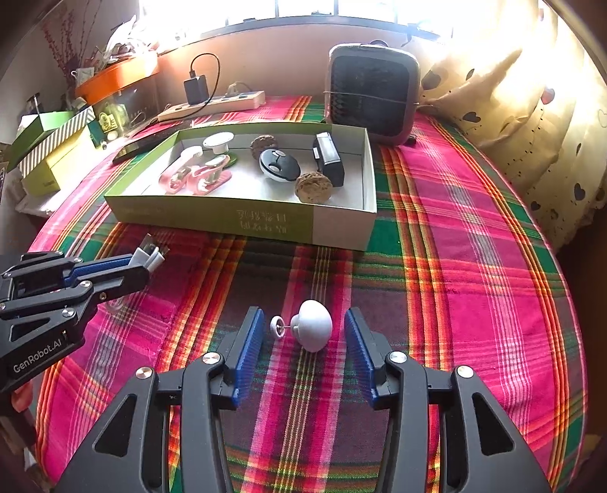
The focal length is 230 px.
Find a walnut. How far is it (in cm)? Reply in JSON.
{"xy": [313, 187], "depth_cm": 17.0}
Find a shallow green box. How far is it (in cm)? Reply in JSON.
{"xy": [264, 209], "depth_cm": 14.2}
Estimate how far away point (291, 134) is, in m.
0.24
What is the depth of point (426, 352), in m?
0.11
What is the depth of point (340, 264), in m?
0.15
